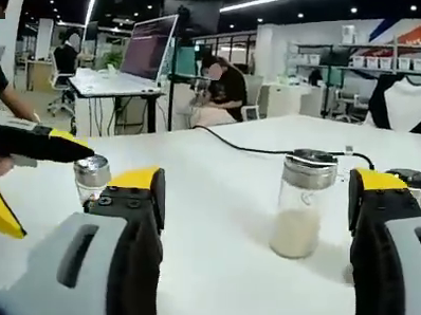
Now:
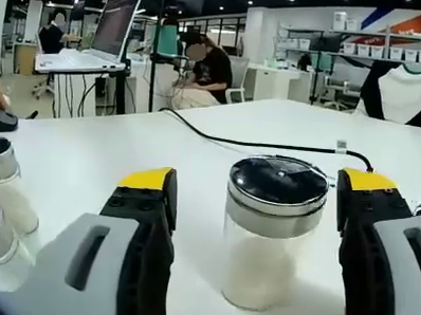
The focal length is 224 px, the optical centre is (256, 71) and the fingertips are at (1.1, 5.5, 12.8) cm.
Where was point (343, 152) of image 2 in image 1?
[350, 154]
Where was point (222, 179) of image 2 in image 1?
[256, 179]
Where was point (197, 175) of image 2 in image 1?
[238, 178]
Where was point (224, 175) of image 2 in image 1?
[257, 177]
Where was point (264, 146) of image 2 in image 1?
[285, 153]
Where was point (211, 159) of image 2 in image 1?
[246, 165]
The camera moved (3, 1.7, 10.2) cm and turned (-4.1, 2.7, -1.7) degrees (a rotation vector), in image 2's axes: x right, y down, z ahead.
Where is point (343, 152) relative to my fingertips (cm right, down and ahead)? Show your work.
Match in image 1: (350, 154)
Lens distortion: too large to triangulate
Depth by eye ≈ 29.9 cm
Right of the camera ≈ 12.9 cm
Down from the camera ≈ 12.1 cm
Offset = (right, down, depth) - fingertips = (12.9, 12.1, 29.9) - (1.1, 5.5, 12.8) = (11.8, 6.6, 17.1) cm
Would closing now pinch that exact spot? no
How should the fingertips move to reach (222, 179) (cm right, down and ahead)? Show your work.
Match in image 1: (256, 179)
Lens distortion: too large to triangulate
Depth by eye ≈ 29.8 cm
Right of the camera ≈ -5.0 cm
Down from the camera ≈ 15.8 cm
Offset = (right, down, depth) - fingertips = (-5.0, 15.8, 29.8) - (1.1, 5.5, 12.8) = (-6.1, 10.3, 17.0) cm
Would closing now pinch that exact spot? no
